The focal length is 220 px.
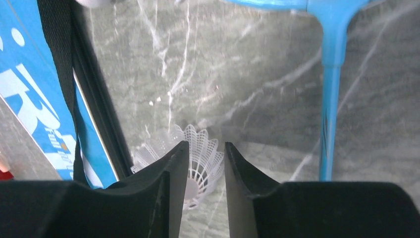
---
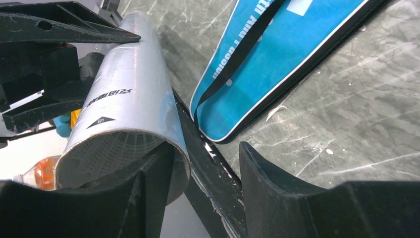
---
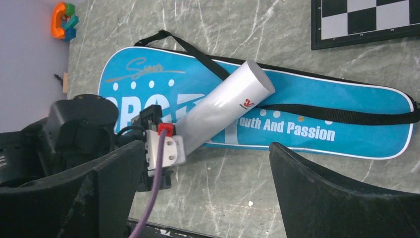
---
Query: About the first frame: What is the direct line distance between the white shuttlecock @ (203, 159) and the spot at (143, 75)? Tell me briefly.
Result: It's about 3.3 inches.
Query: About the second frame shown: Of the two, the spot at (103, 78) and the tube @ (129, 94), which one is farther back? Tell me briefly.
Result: The spot at (103, 78) is the farther one.
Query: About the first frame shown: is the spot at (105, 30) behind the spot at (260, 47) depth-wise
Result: yes
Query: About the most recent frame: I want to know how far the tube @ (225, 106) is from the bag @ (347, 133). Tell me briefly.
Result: 7.0 inches or so.
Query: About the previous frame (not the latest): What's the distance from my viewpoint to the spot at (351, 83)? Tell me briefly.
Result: 9.5 inches.
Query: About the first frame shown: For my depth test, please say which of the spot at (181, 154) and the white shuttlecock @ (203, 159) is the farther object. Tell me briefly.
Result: The white shuttlecock @ (203, 159), I'd say.
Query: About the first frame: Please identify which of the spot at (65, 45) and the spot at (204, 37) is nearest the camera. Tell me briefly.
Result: The closer one is the spot at (204, 37).
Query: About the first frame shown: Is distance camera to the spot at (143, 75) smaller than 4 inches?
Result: no
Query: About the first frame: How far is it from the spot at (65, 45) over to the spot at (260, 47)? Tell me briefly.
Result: Around 5.9 inches, point to point.
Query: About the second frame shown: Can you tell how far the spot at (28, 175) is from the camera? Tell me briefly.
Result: I'd estimate 22.3 inches.
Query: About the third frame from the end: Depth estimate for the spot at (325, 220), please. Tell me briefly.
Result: About 1.2 inches from the camera.
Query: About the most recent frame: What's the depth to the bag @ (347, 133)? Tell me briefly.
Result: Depth: 11.9 inches.
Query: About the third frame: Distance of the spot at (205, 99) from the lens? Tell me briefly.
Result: It's 13.9 inches away.
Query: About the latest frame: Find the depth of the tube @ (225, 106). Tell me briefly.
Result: Estimated at 13.2 inches.
